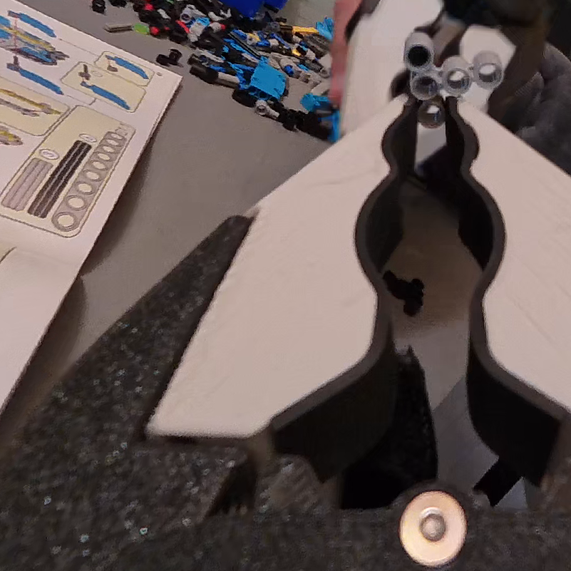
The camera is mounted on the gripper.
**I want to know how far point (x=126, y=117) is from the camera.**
29.3 cm

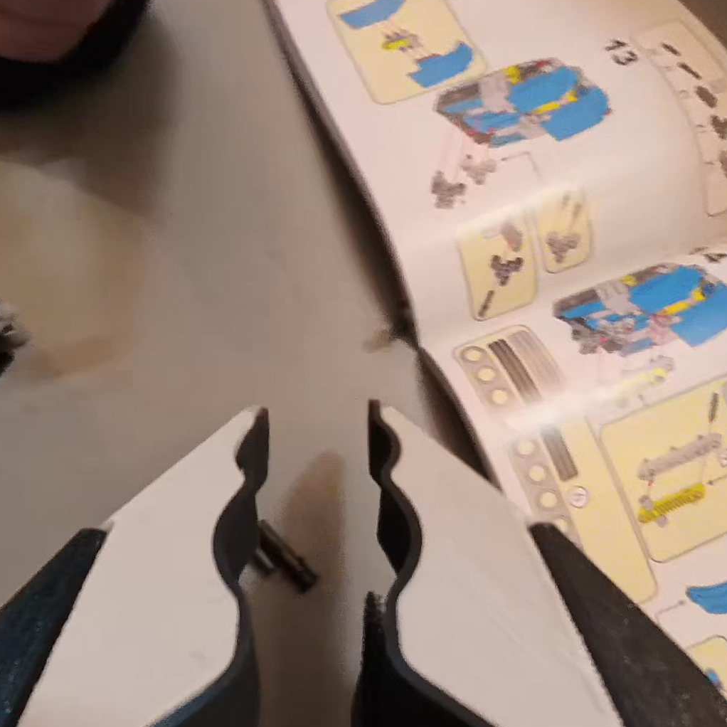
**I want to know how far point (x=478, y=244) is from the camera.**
18.8 cm

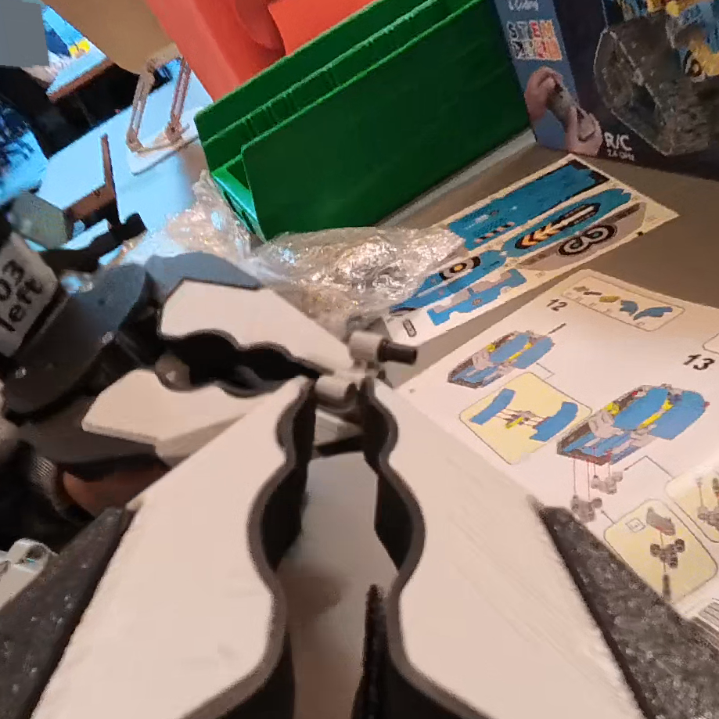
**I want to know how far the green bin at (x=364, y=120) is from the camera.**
48.1 cm

